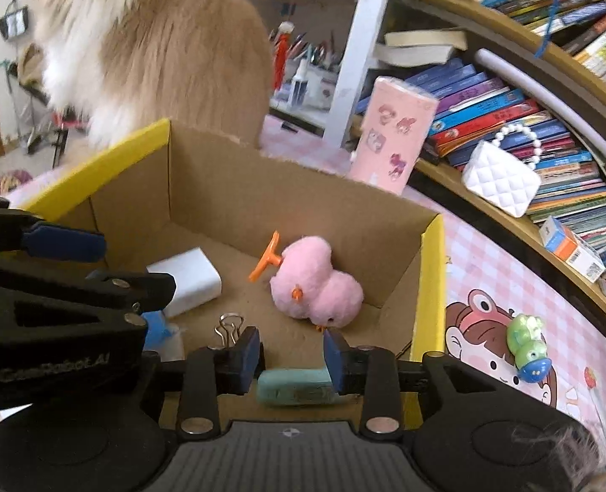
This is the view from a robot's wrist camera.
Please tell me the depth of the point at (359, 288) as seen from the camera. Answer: approximately 251 millimeters
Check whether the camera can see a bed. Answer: no
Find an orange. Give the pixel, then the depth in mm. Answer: no orange in view
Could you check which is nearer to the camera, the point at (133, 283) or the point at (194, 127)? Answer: the point at (133, 283)
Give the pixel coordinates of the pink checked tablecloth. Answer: (508, 274)
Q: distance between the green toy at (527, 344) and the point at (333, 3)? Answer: approximately 871 millimeters
